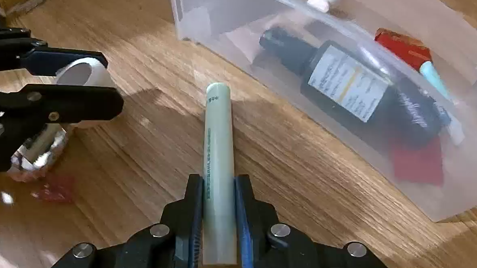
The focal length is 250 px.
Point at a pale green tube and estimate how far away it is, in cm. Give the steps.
Position in the image: (217, 152)
Edges: (203, 173), (234, 173)
Apparent span = 234 - 203 = 31 px
True span ~ 1.5 cm
Depth = focal length * true span / apparent span = 250 * 1.5 / 31 = 12.1 cm
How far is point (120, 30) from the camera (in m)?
0.223
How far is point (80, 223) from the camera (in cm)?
12.1
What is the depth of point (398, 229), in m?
0.110
